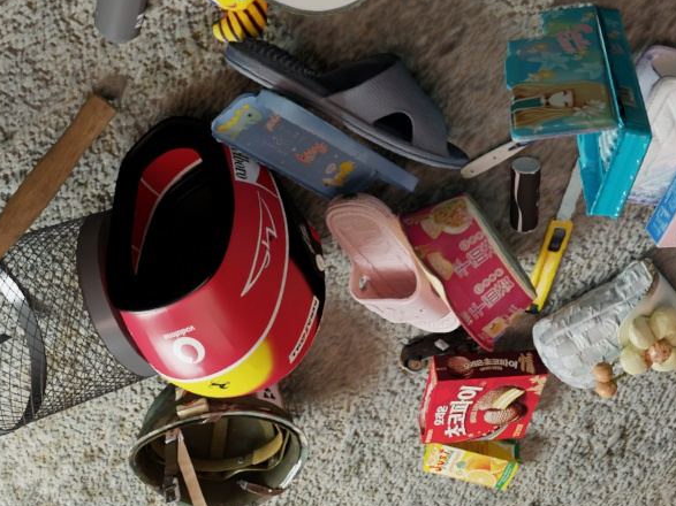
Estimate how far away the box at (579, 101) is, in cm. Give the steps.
Opposite edges: (566, 7), (591, 215)
True span ≈ 18.9 cm
Apparent span = √((591 − 566)² + (215 − 7)²) = 209 px
Focal length ≈ 1060 px
Distance from the camera = focal length × true span ÷ apparent span = 1060 × 18.9 ÷ 209 = 95.9 cm
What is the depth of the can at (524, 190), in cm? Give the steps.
Opposite edges: (526, 156), (522, 233)
True span ≈ 8.3 cm
Apparent span = √((526 − 522)² + (233 − 156)²) = 77 px
Distance from the camera = focal length × true span ÷ apparent span = 1060 × 8.3 ÷ 77 = 114.3 cm
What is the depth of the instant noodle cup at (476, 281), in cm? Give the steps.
Opposite edges: (409, 213), (494, 348)
True span ≈ 17.0 cm
Apparent span = √((494 − 409)² + (348 − 213)²) = 160 px
Distance from the camera = focal length × true span ÷ apparent span = 1060 × 17.0 ÷ 160 = 112.6 cm
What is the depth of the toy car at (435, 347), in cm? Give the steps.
Opposite edges: (400, 362), (472, 338)
True span ≈ 9.2 cm
Apparent span = √((472 − 400)² + (362 − 338)²) = 76 px
Distance from the camera = focal length × true span ÷ apparent span = 1060 × 9.2 ÷ 76 = 128.3 cm
